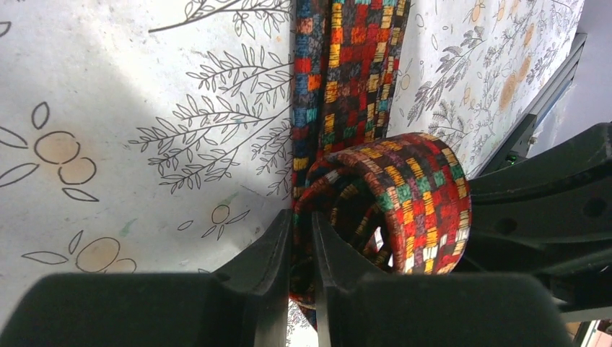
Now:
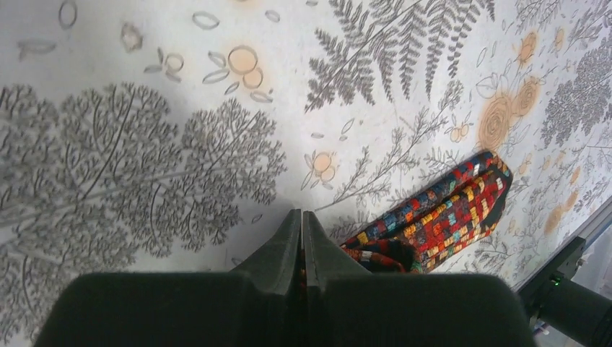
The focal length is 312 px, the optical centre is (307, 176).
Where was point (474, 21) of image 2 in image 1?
out of view
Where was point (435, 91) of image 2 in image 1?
out of view
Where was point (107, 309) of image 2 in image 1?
on the gripper
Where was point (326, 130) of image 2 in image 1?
out of view
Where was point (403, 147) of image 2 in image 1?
out of view
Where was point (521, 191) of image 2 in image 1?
[475, 47]
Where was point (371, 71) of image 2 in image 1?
out of view
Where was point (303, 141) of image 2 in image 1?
out of view
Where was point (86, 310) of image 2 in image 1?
on the gripper
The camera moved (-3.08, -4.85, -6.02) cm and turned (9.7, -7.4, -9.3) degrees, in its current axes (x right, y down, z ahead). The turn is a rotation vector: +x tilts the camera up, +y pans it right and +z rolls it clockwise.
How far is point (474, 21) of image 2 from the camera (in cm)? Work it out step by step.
In image 1: out of view, so can't triangulate
Depth by eye ≈ 17.9 cm
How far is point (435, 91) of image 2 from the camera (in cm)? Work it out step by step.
In image 1: out of view, so can't triangulate
Depth by eye ≈ 17.9 cm
